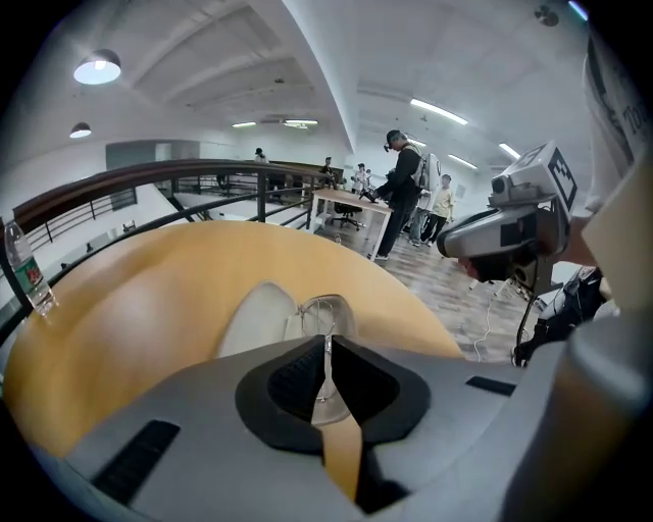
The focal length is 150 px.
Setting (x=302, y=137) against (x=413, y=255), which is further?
(x=302, y=137)

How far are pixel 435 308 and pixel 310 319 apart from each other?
1.79m

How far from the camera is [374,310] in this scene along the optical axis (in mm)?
266

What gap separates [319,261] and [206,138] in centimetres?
713.3

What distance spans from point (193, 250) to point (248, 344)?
0.33 meters

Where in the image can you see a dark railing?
[204, 179]

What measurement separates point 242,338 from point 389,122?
635.1cm

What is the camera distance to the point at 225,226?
45.8cm

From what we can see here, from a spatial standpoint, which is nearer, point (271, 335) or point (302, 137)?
point (271, 335)

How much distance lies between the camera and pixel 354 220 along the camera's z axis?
131.02 inches

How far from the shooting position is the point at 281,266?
1.079ft

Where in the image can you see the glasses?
(320, 309)

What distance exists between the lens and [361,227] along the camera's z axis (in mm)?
3335

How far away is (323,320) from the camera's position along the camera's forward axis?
198 millimetres

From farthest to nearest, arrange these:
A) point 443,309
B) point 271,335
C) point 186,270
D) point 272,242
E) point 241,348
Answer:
1. point 443,309
2. point 272,242
3. point 186,270
4. point 271,335
5. point 241,348

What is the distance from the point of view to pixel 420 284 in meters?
1.79

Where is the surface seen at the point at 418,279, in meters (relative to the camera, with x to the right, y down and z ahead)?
(1.239, 0.268, 1.885)

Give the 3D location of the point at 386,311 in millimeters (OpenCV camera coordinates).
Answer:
(110, 96, 267)

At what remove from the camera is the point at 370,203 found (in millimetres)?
1798
